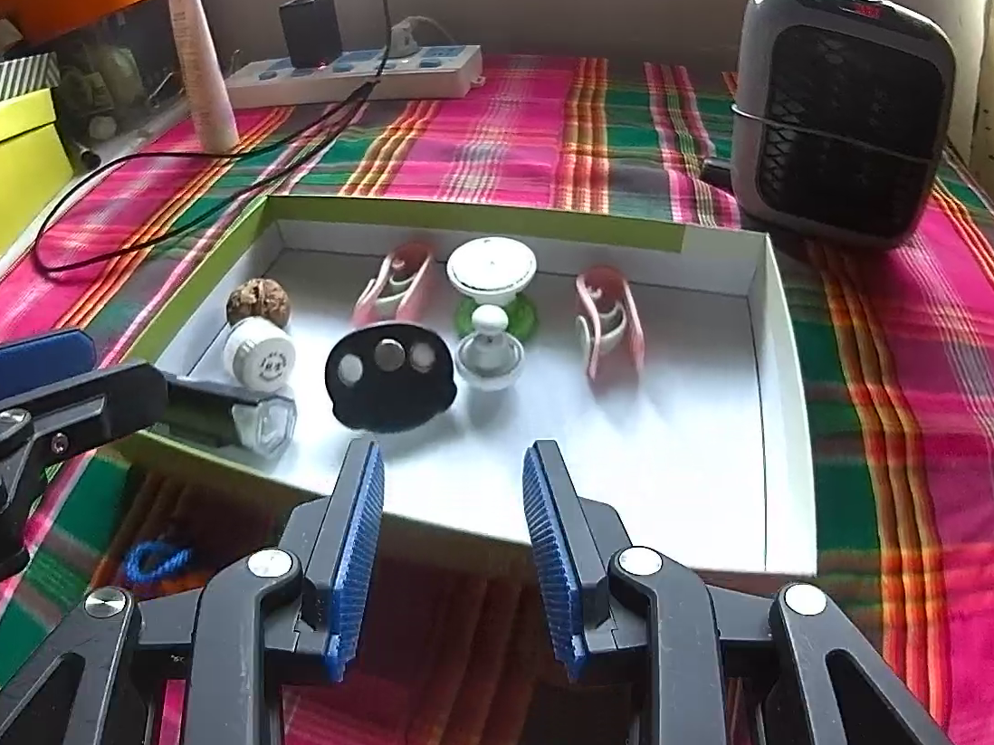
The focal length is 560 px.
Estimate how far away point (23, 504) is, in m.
0.08
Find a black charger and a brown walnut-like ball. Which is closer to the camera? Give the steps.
Black charger: at (310, 29), depth ≈ 45.0 cm
Brown walnut-like ball: at (258, 300), depth ≈ 22.8 cm
Compare the depths: 22.8 < 45.0
Closer: brown walnut-like ball
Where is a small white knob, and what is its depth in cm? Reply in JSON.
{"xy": [491, 348], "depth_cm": 19.9}
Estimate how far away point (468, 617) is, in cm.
14.8
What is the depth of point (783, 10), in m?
0.19
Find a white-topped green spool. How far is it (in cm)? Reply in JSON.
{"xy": [493, 281], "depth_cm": 20.6}
